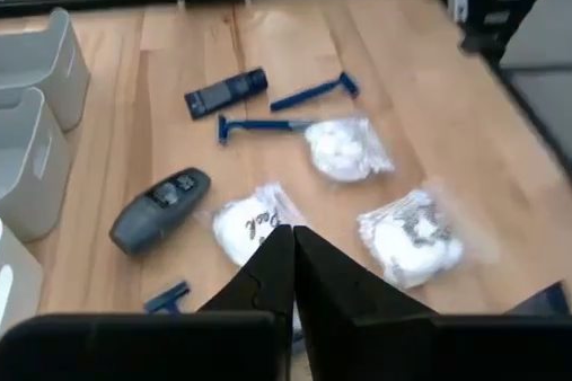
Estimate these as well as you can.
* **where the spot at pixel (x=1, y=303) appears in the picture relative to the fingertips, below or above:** below
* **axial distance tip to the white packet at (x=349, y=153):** 0.270 meters
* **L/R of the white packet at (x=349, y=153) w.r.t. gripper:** right
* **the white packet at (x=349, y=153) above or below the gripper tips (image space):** above
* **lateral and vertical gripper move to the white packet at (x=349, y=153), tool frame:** 0.081 meters right, then 0.047 meters down
